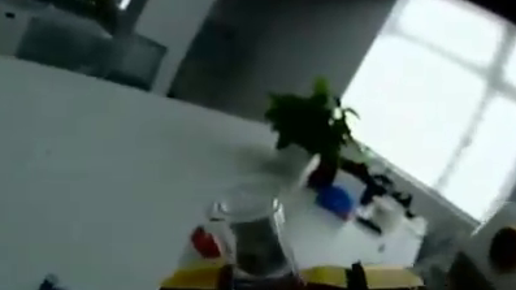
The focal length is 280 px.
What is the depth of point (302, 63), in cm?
265.4
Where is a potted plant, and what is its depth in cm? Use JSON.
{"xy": [311, 125], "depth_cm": 100.4}
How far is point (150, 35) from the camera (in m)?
2.298
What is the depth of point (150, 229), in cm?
40.2
